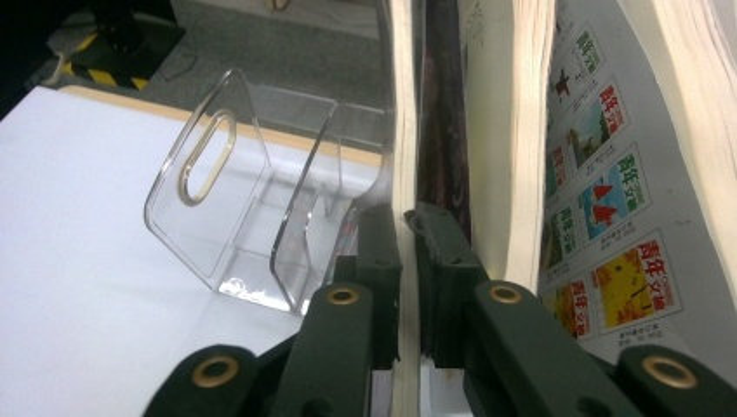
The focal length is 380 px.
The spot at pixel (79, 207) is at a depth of 38 cm.
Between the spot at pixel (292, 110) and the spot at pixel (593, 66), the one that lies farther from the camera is the spot at pixel (292, 110).
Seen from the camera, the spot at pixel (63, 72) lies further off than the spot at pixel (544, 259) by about 120 cm.
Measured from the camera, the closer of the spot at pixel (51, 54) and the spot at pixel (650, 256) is the spot at pixel (650, 256).
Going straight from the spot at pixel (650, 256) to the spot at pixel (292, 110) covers 27 cm.
